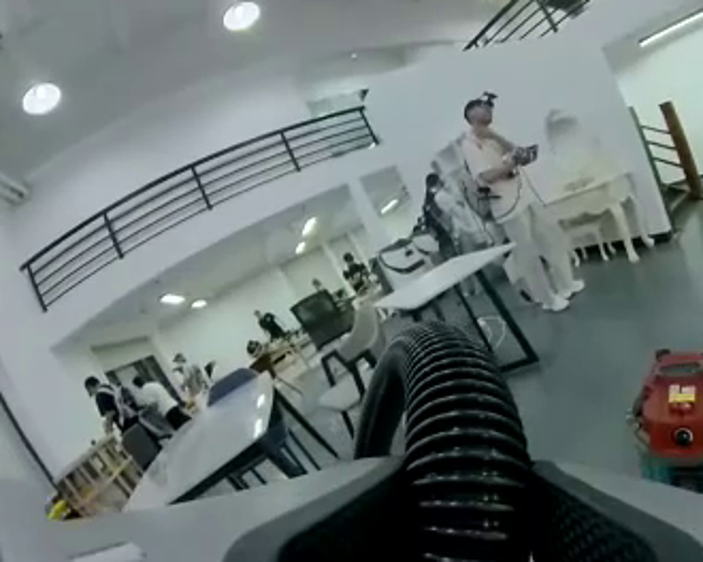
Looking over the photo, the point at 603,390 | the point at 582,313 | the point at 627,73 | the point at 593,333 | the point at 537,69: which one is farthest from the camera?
the point at 627,73

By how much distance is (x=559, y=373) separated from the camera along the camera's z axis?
4.835 ft

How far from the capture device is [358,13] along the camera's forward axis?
5774 millimetres

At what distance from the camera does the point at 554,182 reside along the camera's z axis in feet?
9.327

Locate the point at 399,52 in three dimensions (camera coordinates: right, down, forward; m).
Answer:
(0.724, -5.073, 6.429)

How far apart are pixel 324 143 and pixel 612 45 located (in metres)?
5.109

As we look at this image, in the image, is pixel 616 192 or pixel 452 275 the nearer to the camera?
pixel 452 275

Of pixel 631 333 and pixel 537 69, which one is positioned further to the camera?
pixel 537 69

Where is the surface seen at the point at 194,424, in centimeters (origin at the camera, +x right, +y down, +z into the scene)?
(-87.3, 73.3, 168.5)

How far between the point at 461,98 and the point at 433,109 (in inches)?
21.85

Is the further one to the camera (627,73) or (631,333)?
(627,73)

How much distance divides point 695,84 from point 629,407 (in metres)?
5.138

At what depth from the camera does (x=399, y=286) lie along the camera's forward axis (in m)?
4.898

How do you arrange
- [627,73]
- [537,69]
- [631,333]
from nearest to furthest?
[631,333] → [537,69] → [627,73]

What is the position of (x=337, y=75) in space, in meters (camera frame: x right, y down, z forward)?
(-0.493, -4.053, 6.111)

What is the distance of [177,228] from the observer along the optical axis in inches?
188.03

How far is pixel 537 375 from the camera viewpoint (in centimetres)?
158.6

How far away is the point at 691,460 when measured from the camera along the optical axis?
370 millimetres

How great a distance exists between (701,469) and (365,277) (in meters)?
5.873

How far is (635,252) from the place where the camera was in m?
2.093

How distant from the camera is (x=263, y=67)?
18.269ft

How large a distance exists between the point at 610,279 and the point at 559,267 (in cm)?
49.9

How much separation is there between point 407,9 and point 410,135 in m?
4.043
